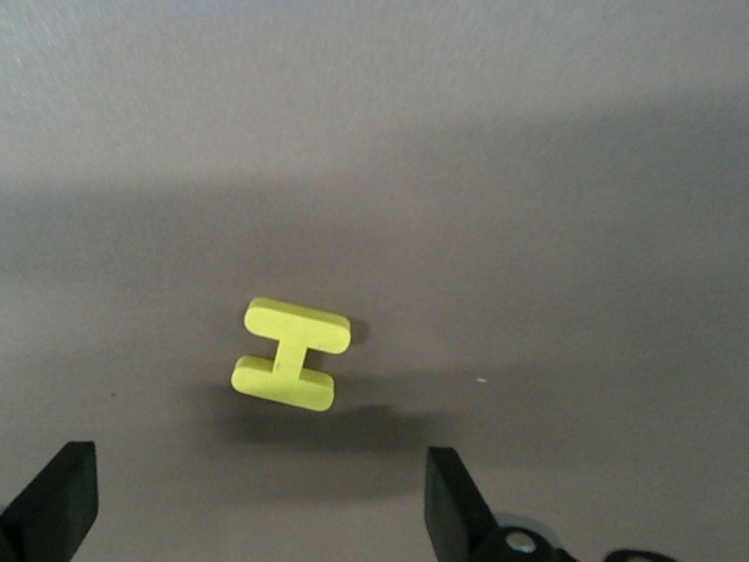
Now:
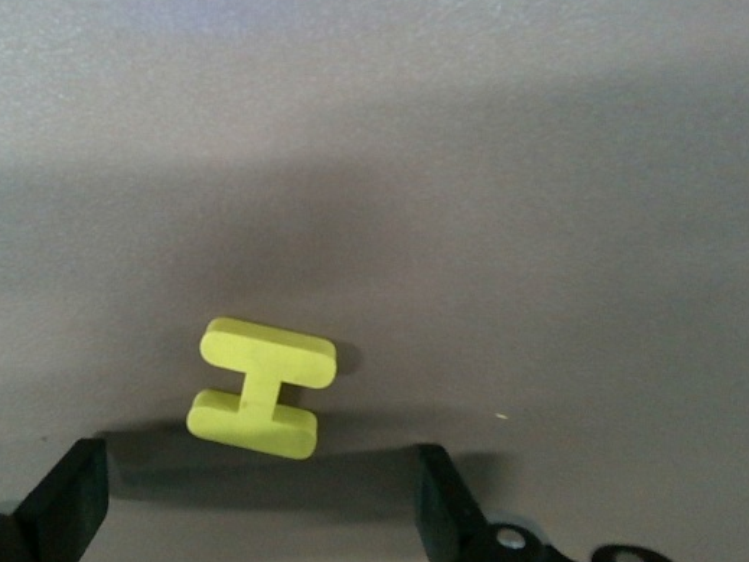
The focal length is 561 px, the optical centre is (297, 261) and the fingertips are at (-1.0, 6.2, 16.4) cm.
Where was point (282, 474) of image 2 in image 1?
[305, 422]
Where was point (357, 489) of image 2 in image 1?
[366, 436]
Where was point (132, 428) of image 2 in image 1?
[187, 385]
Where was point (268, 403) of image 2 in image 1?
[296, 365]
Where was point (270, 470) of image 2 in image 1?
[296, 418]
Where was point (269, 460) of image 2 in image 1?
[295, 411]
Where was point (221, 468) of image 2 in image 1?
[257, 417]
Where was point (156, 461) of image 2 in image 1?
[205, 412]
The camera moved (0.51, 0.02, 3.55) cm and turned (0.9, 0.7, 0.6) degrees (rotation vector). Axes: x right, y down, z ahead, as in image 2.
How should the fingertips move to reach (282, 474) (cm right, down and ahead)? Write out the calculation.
Match in image 1: (305, 422)
Lens distortion: small
Corrected for the turn = (305, 422) rotated by (-0.9, -0.7, -0.6) degrees = (300, 432)
Disparity in y = 432 - 474 = -42 px
Pixels from centre = 432 - 261 = 171 px
Depth = (focal length * move down - pixels from centre * move ahead) / disparity = (561 * 0.02 - 171 * 3.55) / (-42) = (11.22 - 607.05) / (-42) = -595.83 / (-42) = 14.2 cm
Right of the camera = (x - centre x) * depth / focal length = (282 - 297) * 14.2 / 561 = -0.4 cm
Down from the camera = (y - centre y) * depth / focal length = (474 - 261) * 14.2 / 561 = 5.4 cm
Offset = (right, down, depth) - fingertips = (-0.4, 5.4, 14.2) - (-1.0, 6.2, 16.4) = (0.6, -0.8, -2.2) cm
Between the fingers? yes
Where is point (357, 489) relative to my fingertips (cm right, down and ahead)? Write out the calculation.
Match in image 1: (366, 436)
Lens distortion: small
Corrected for the turn = (366, 436) rotated by (-0.9, -0.7, -0.6) degrees = (361, 445)
Disparity in y = 445 - 489 = -44 px
Pixels from centre = 445 - 261 = 184 px
Depth = (focal length * move down - pixels from centre * move ahead) / disparity = (561 * 0.02 - 184 * 3.55) / (-44) = (11.22 - 653.2) / (-44) = -641.98 / (-44) = 14.6 cm
Right of the camera = (x - centre x) * depth / focal length = (357 - 297) * 14.6 / 561 = 1.6 cm
Down from the camera = (y - centre y) * depth / focal length = (489 - 261) * 14.6 / 561 = 5.9 cm
Offset = (right, down, depth) - fingertips = (1.6, 5.9, 14.6) - (-1.0, 6.2, 16.4) = (2.6, -0.3, -1.8) cm
Between the fingers? maybe
